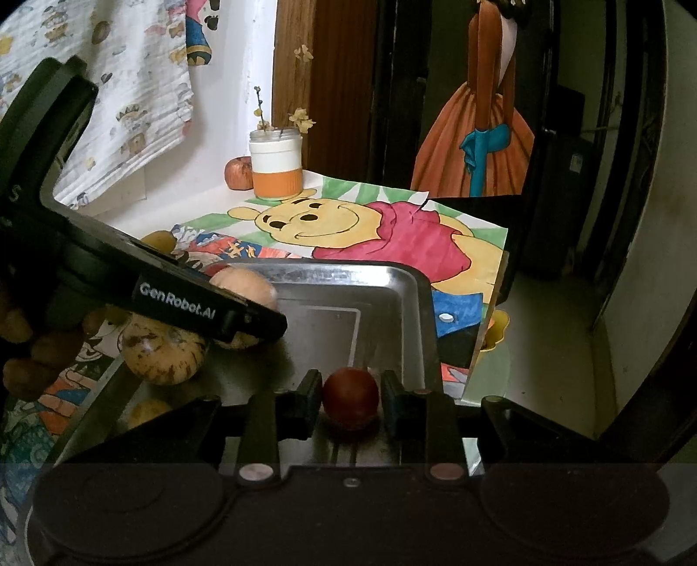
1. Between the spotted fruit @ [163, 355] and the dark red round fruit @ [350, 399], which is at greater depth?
The spotted fruit.
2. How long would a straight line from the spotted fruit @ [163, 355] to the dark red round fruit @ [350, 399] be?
Approximately 10.7 centimetres.
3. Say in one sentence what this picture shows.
A gripper holds a dark red round object over a metal tray, with a second gripper arm on the left and colourful cartoon pictures behind.
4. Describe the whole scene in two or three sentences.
A black gripper in the foreground has a round, dark red object between its jaws, above a metal tray with other round, fruit-like items on its left side. A hand holds another black gripper labelled GenRobot.AI on the left. Behind the tray are a Winnie the Pooh picture, a white and orange container with dried flowers, and a dim passage on the right.
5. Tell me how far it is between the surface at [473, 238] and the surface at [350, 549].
Approximately 40.9 centimetres.
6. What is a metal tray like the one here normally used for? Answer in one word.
Holding
